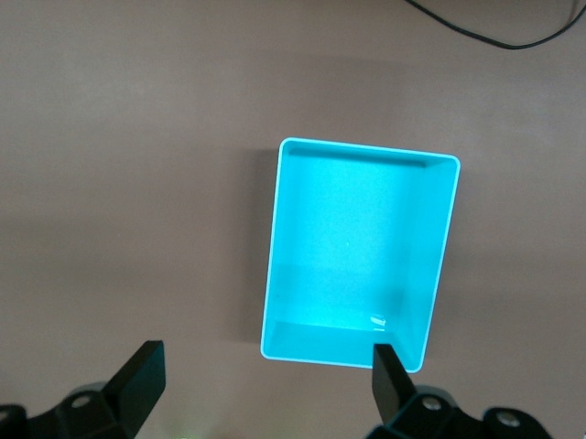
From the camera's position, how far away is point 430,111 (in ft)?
1.721

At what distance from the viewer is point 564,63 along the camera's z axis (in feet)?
1.677

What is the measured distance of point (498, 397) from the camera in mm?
602

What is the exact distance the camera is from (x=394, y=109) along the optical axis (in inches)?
20.66

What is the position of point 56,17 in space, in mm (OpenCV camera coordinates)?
(-340, -290, 500)

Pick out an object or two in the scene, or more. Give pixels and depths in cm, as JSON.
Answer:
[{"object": "bin", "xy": [359, 251], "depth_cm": 56.4}]

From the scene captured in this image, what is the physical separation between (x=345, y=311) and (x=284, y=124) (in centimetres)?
31.4

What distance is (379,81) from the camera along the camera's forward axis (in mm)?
518

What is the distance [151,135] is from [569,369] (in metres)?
0.782

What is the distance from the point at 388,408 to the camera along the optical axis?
12.2 cm

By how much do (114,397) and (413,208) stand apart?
501mm

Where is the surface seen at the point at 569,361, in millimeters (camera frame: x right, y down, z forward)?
(461, 237, 590)

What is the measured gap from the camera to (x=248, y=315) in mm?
582

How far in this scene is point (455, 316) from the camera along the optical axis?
57.9 cm

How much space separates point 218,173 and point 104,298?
0.929 ft
